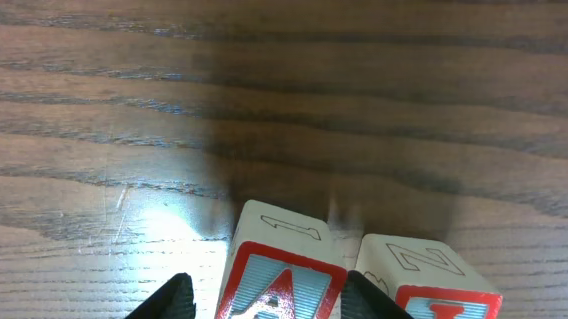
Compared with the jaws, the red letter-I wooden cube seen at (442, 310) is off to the right.
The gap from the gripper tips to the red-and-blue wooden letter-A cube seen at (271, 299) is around 1.0 cm.
